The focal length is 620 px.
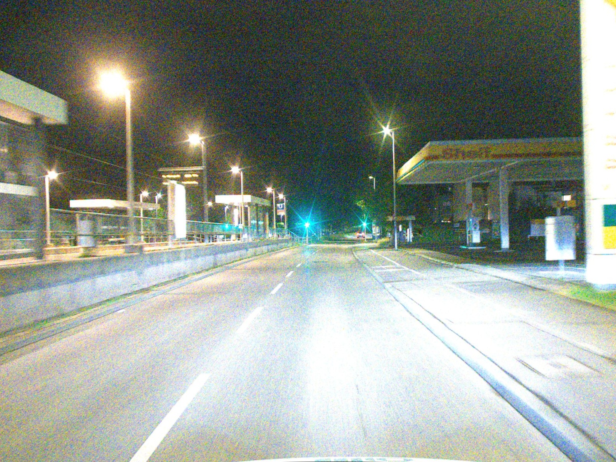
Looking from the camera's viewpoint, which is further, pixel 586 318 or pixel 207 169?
pixel 207 169

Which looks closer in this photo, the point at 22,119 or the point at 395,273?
the point at 22,119

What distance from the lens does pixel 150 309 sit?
13267 mm

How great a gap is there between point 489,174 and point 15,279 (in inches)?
1356

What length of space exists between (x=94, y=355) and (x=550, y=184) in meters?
57.0

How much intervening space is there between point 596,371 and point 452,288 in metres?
8.48

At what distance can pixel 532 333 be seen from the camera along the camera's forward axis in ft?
26.4

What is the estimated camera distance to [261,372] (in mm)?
6828

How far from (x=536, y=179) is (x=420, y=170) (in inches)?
683

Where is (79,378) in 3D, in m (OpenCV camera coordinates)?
(-2.47, 1.51, 6.81)

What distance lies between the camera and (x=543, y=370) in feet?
19.7

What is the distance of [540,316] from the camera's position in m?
9.39

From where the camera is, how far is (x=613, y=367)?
600 centimetres

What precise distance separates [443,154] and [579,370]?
2655cm

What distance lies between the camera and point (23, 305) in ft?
32.3

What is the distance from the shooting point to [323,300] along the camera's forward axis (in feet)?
45.5

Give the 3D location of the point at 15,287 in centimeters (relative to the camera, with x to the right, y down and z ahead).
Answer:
(-437, 80, 946)

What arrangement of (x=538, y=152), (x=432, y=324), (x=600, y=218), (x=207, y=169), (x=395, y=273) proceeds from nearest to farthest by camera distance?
1. (x=432, y=324)
2. (x=600, y=218)
3. (x=395, y=273)
4. (x=207, y=169)
5. (x=538, y=152)

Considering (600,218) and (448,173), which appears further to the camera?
(448,173)

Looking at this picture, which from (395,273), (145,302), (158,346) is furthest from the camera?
(395,273)

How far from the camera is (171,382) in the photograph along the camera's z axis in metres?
6.57

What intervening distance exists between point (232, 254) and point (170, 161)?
49.8 meters

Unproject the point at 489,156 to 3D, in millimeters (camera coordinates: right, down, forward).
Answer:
(9321, -3666, 31563)
